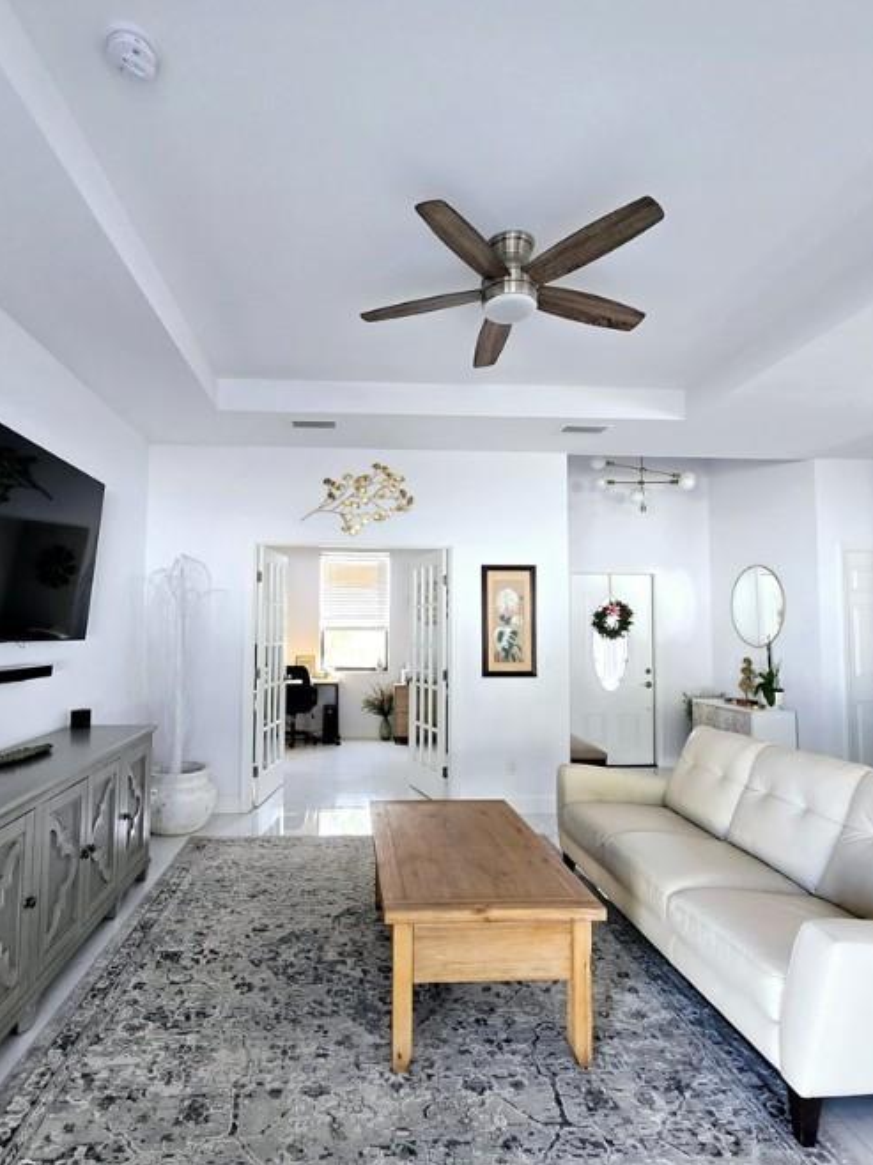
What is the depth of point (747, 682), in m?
6.230
